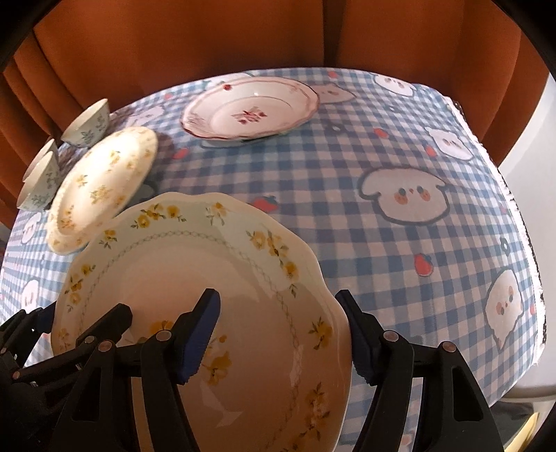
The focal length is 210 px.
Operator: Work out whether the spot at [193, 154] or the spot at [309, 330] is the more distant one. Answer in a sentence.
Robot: The spot at [193, 154], it's more distant.
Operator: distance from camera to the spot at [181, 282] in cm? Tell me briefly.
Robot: Maybe 13.4 centimeters.
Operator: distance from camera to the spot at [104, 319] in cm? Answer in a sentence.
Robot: The spot at [104, 319] sits about 9.5 centimeters away.
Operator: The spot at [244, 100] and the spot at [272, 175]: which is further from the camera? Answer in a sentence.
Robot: The more distant is the spot at [244, 100].
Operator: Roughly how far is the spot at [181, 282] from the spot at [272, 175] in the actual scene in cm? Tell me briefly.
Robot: 13.5 centimeters or so.
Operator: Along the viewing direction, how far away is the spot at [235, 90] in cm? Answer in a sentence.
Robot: I'd say 26.7 centimeters.
